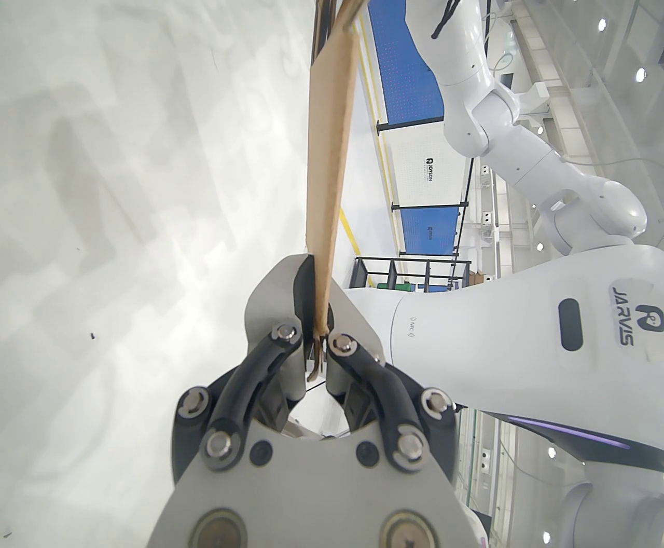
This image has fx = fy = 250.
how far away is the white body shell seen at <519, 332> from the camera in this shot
Roughly 33.8 cm.
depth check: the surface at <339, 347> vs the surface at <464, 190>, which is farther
The farther one is the surface at <464, 190>.
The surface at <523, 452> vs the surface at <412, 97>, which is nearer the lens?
Looks like the surface at <412, 97>.
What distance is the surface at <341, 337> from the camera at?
The surface at <341, 337> sits about 9.1 cm away.
